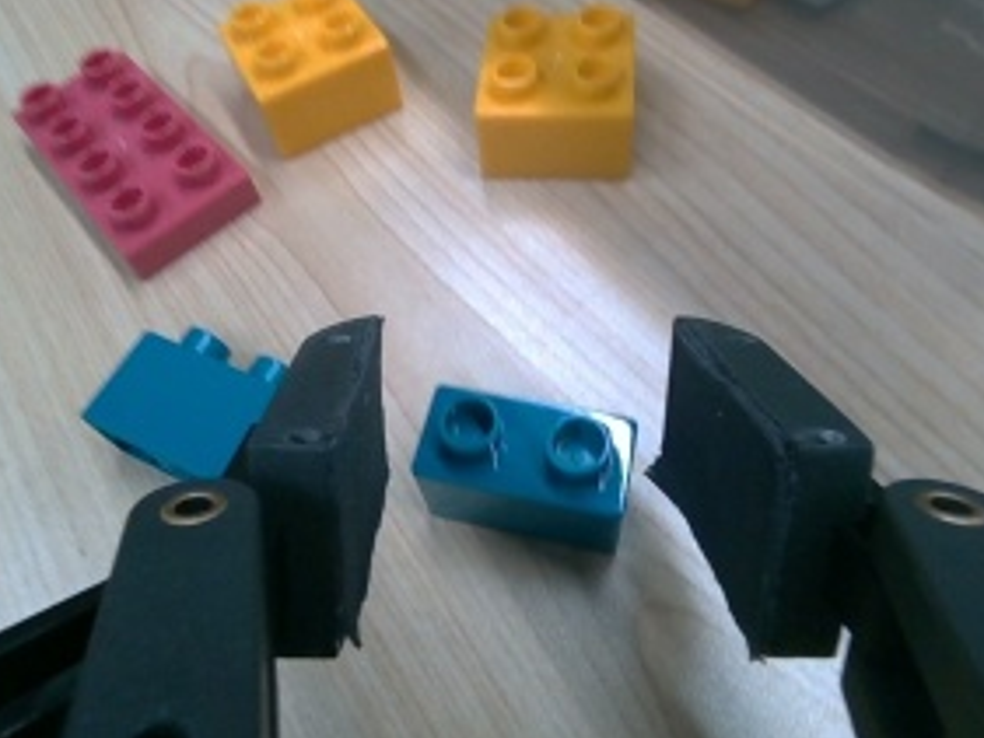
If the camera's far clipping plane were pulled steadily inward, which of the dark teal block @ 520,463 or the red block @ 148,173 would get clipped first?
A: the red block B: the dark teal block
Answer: A: the red block
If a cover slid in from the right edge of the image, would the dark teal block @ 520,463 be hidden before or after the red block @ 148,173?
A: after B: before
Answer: B: before
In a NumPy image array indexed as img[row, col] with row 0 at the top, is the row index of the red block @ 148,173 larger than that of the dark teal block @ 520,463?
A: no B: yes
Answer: A: no
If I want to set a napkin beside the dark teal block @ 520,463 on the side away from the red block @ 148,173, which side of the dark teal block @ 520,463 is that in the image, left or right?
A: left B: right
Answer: B: right
